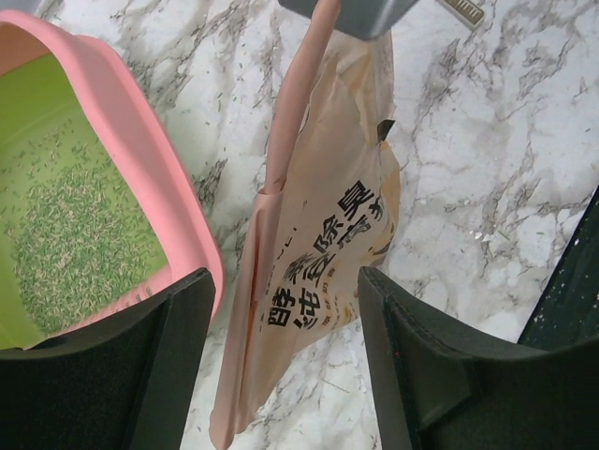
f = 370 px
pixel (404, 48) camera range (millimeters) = 434
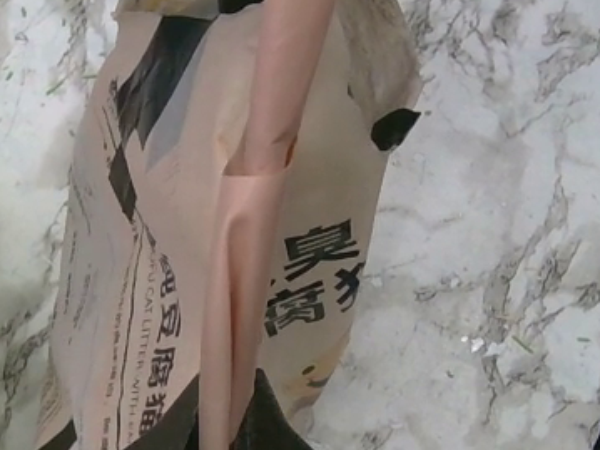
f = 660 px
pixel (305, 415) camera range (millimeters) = 348
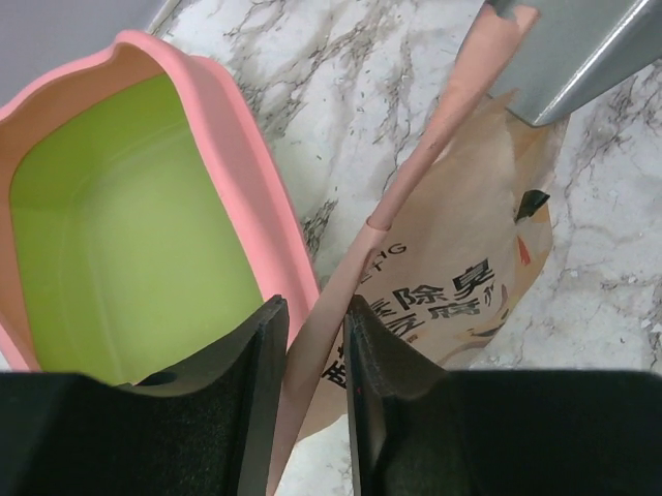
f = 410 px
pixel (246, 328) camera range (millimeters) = 107
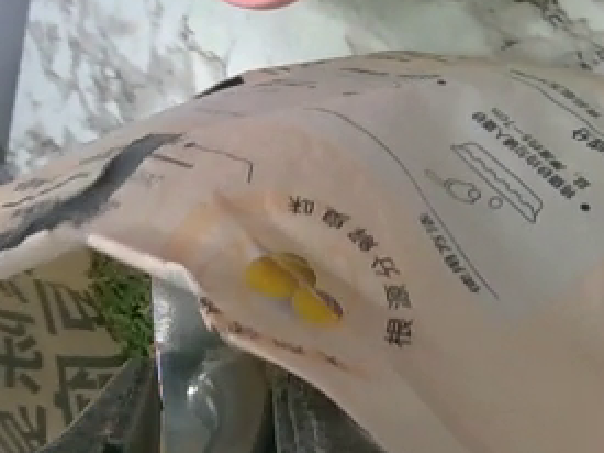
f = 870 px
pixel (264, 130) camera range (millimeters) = 172
